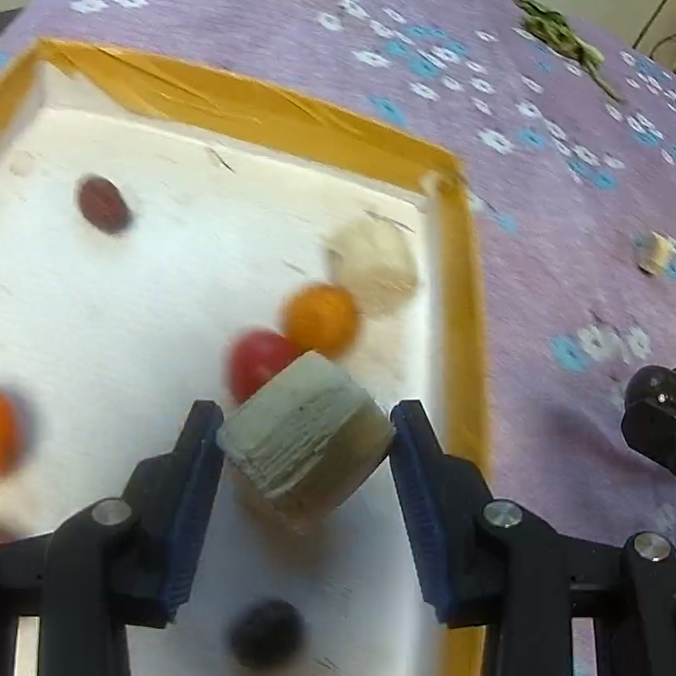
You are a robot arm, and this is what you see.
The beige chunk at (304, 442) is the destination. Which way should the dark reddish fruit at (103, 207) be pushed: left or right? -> Right.
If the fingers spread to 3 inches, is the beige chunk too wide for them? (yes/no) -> No.
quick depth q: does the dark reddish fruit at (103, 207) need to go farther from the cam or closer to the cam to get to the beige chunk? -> Closer.
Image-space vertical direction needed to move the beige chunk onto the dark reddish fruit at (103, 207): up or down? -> Up.
